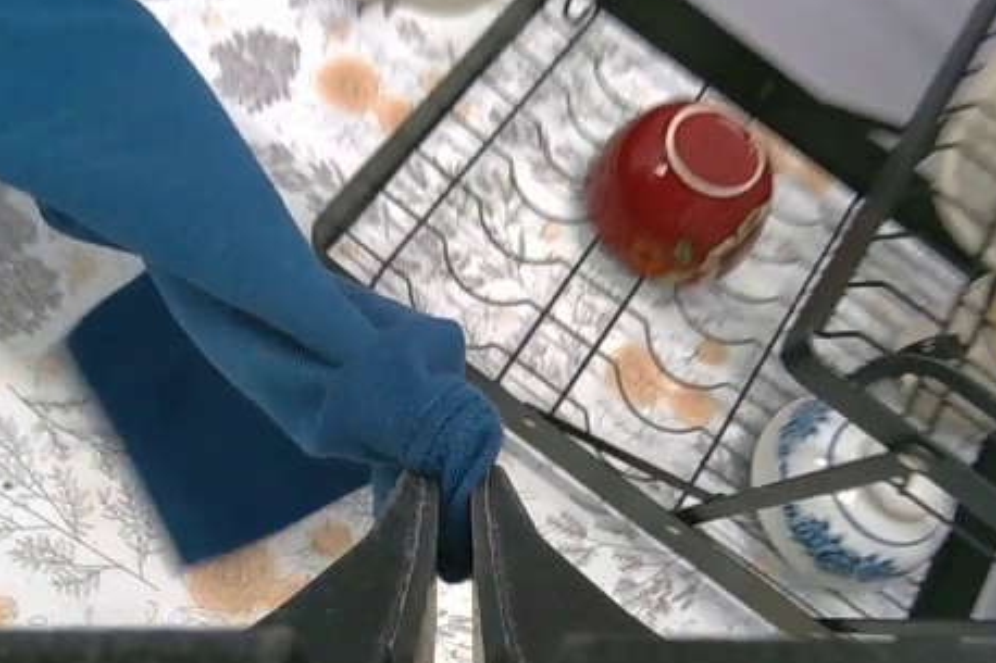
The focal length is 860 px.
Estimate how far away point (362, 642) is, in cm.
7.5
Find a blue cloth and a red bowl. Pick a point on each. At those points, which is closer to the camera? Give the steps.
Blue cloth: pixel (303, 414), depth ≈ 16.3 cm
Red bowl: pixel (679, 185), depth ≈ 47.8 cm
Compare the depths: 16.3 < 47.8
Answer: blue cloth
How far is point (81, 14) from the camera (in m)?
0.215
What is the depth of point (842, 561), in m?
0.465
